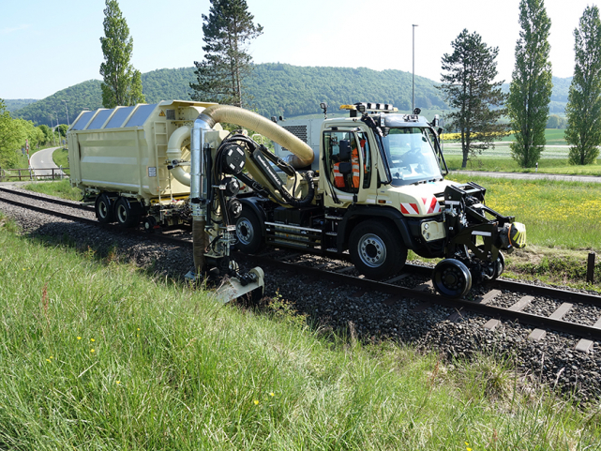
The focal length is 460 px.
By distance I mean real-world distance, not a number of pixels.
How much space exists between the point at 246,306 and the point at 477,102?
43.0 m

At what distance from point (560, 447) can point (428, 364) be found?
92.1 inches

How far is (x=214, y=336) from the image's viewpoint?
4.60 m

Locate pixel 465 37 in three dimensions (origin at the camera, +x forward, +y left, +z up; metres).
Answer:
(43.39, -15.76, 17.90)

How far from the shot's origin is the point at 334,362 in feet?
15.5

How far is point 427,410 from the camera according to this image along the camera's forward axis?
12.3ft

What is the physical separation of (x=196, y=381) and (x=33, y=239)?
11.0 meters

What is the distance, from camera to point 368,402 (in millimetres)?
3616

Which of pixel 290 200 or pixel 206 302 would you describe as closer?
pixel 206 302

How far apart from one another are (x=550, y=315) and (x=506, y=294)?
0.99 meters

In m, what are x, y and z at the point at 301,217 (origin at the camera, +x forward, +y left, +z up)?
(9.82, -0.02, 0.16)

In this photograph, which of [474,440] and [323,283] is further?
[323,283]

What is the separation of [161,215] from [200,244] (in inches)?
187

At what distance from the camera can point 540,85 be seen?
41609 millimetres

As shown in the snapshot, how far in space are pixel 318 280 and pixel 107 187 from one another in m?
8.46

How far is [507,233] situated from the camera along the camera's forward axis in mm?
7364

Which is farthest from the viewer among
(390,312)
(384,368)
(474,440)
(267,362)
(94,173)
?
(94,173)

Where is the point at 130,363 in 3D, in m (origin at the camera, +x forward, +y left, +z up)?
(3.88, 1.42, -1.15)

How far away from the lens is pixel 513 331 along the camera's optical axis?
6.35m

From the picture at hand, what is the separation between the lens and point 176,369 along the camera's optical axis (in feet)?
12.9

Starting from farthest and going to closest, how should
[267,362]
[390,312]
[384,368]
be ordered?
[390,312]
[384,368]
[267,362]

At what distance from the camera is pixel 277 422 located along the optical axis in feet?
10.8
